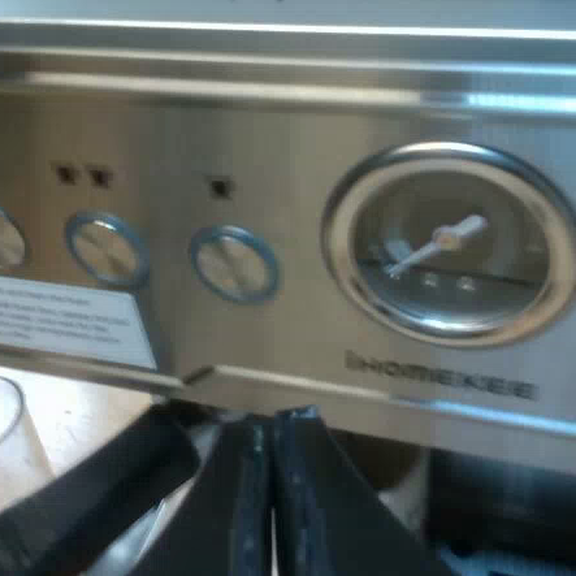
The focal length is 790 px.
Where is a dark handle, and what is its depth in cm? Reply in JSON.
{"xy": [72, 507], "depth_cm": 21.9}
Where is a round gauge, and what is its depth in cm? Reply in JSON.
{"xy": [449, 247], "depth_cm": 15.5}
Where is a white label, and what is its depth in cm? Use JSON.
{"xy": [26, 312], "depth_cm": 20.5}
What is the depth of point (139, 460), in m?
0.23
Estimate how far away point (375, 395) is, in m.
0.18
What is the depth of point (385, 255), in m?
0.16
